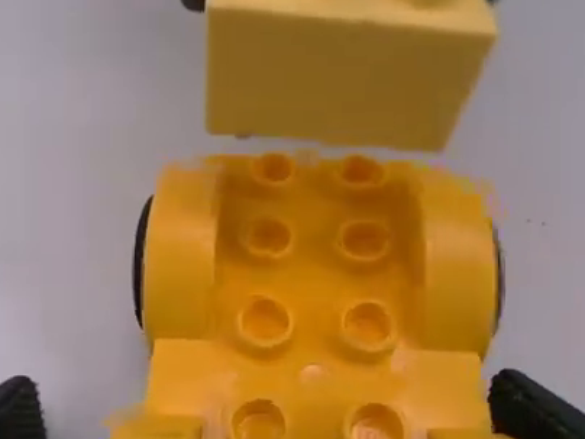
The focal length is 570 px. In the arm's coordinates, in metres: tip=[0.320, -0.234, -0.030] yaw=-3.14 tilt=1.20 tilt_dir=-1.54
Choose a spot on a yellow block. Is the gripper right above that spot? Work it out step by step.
Yellow block: at (354, 28)
Going straight down, the gripper lands at: (264, 404)
Offset right in the picture ~ 0.014 m
Offset up in the picture ~ 0.015 m
Picture right, in the arm's axes = (cos(yaw), sin(yaw)) = (cos(-3.14), sin(-3.14)) = (-1.000, -0.002)
Picture up, in the arm's axes = (-sin(yaw), cos(yaw)) = (0.002, -1.000)
Move = offset right * picture right + offset up * picture up = 0.014 * (-1.000, -0.002) + 0.015 * (0.002, -1.000) = (-0.014, -0.015) m
New position = tip + move = (0.320, -0.234) + (-0.014, -0.015) = (0.306, -0.249) m
Length of the move = sqrt((-0.014)**2 + (-0.015)**2) = 0.021 m
Lined up (within 0.02 m)? 0.021 >= 0.02, so no
